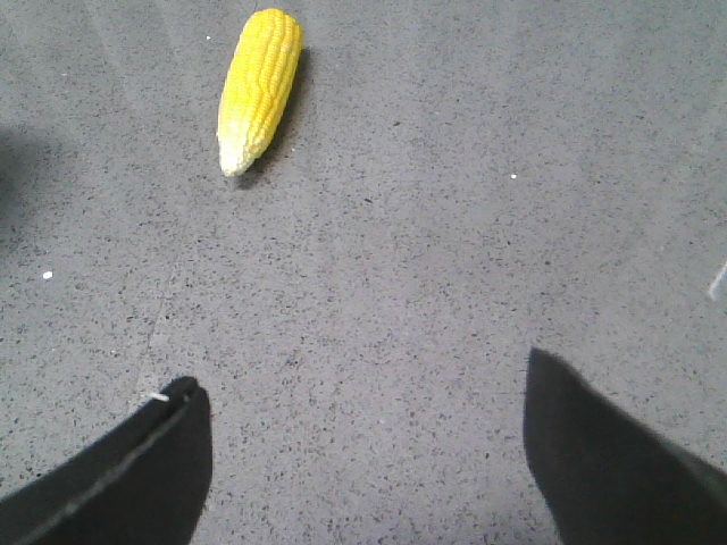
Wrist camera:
Question: From this vantage point, how far off is the spot at (46, 458)?
Answer: approx. 28.1 cm

Question: From this vantage point, how far off is the spot at (283, 221)?
Answer: approx. 37.8 cm

Question: From this vantage point, how far off is the spot at (283, 341)?
Answer: approx. 31.8 cm

Question: From this vantage point, how far off is the spot at (544, 258)?
Answer: approx. 35.0 cm

Question: From this vantage point, how far off is the spot at (289, 354)?
Answer: approx. 31.3 cm

Question: From this vantage point, how far off is the spot at (230, 374)?
Answer: approx. 30.6 cm

